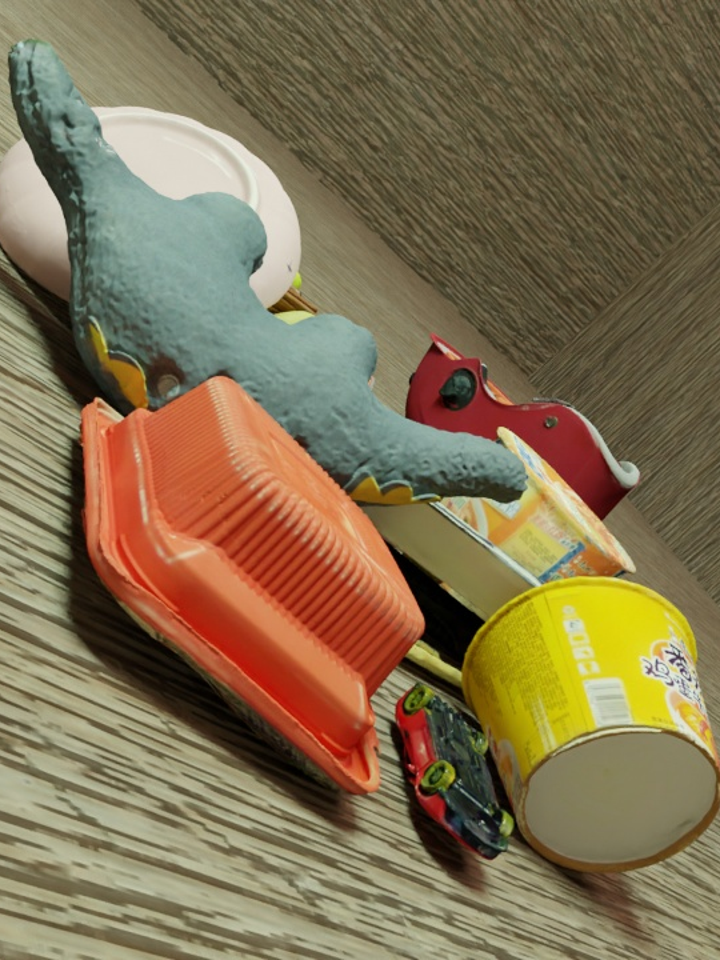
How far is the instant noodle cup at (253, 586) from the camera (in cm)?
53.7
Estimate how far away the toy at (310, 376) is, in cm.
64.1
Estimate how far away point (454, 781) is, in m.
0.57
